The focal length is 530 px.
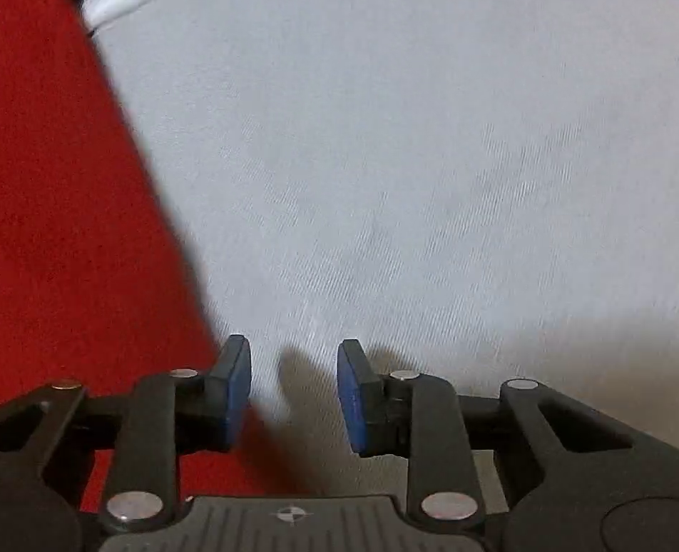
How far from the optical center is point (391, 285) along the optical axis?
20.6 cm

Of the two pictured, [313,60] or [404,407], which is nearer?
[404,407]

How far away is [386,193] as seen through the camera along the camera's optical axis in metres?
0.215

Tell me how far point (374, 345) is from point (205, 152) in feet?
0.377

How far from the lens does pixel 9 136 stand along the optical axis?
23.4 cm

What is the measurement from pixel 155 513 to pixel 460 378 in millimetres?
152

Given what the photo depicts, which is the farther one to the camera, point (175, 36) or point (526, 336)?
point (175, 36)

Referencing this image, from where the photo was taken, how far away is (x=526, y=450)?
0.077 metres

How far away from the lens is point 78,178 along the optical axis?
22.8 cm

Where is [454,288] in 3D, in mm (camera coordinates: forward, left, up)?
(202, -44, -5)

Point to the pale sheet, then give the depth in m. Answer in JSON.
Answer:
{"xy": [476, 140], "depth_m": 0.215}

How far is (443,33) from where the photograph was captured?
0.230 m

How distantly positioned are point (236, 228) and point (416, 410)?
150 mm

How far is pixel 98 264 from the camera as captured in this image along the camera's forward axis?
0.702 ft

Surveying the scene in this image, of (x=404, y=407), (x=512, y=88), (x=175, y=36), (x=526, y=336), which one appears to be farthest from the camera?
(x=175, y=36)

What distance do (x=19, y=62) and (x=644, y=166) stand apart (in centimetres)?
32.8

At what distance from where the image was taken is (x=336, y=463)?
0.629 feet

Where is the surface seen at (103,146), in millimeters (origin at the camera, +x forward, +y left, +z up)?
(235, 114, 61)
